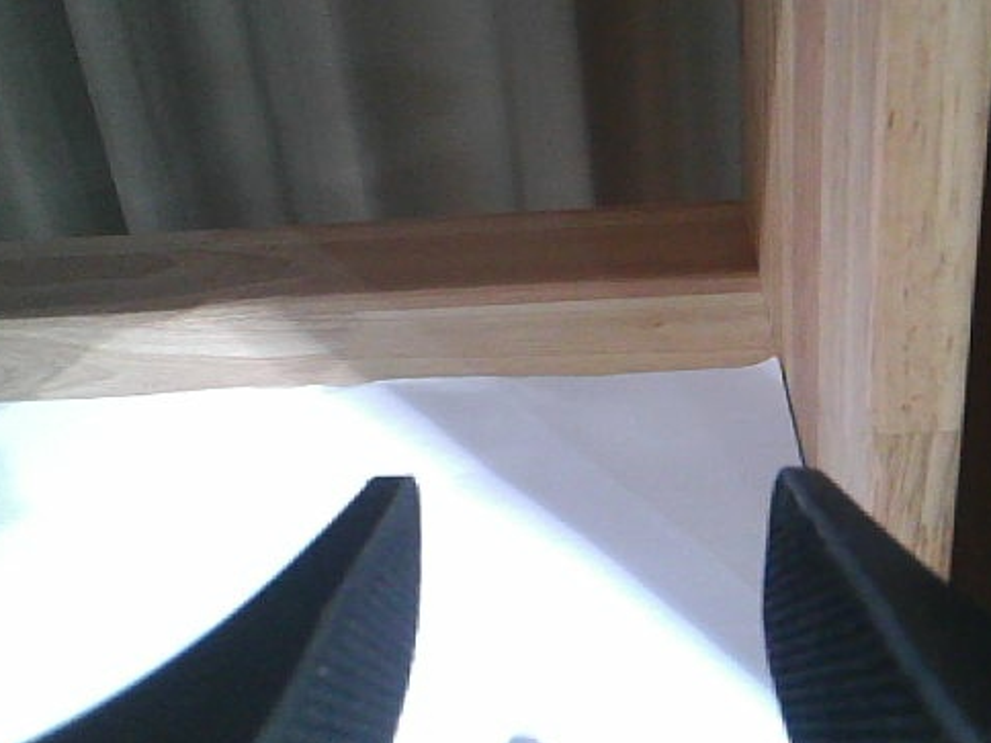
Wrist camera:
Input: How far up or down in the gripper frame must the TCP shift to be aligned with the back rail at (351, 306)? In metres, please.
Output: The up/down offset of the back rail at (351, 306) from the tool axis, in the end effector's frame, is 0.073 m down.
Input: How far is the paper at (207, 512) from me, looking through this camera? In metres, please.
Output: From the viewpoint of this photo, the paper at (207, 512) is 0.285 m away.
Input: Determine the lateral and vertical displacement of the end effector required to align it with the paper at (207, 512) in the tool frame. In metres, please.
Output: The in-plane displacement from the gripper axis to the paper at (207, 512) amounts to 0.105 m to the left and 0.088 m down.
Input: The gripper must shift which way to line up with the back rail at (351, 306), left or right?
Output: To center on the back rail at (351, 306), the arm must translate left.
